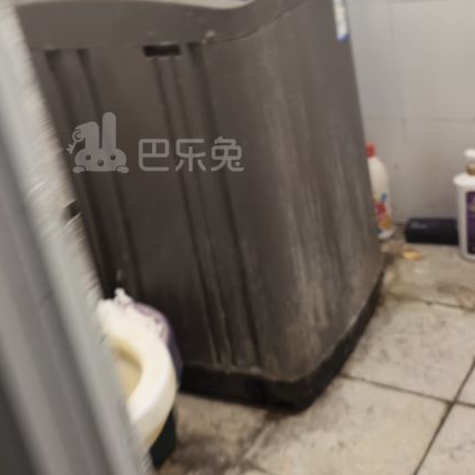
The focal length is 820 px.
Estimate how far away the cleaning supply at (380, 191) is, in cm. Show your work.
Edge pixels: (373, 144), (387, 240)
True size ≈ 25.2 cm
Size in the image = √((387 − 373)² + (240 − 144)²) = 97 px
Depth = focal length × true size ÷ size in the image = 820 × 25.2 ÷ 97 = 213.0 cm
